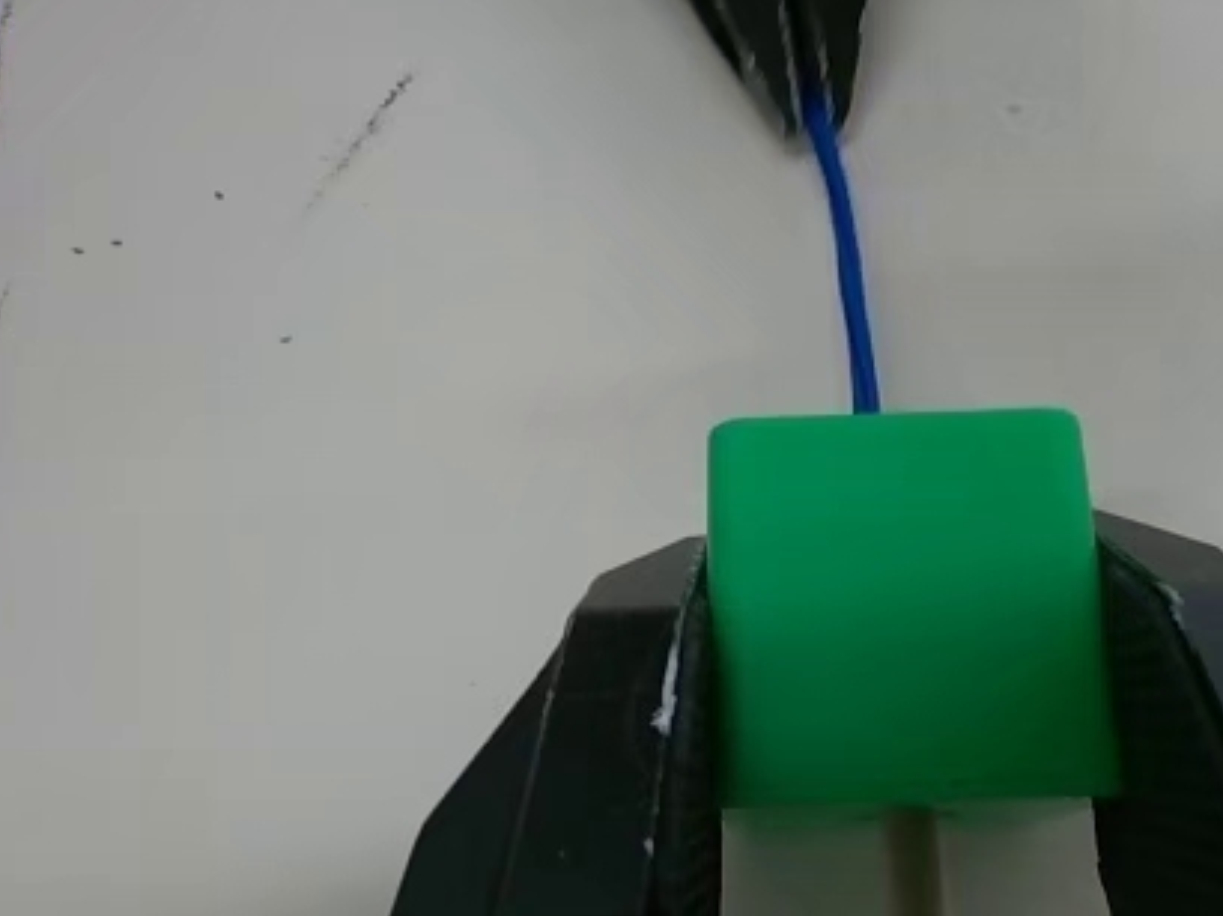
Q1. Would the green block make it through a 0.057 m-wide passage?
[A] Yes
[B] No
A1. A

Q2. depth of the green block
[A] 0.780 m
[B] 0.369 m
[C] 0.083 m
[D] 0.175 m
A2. C

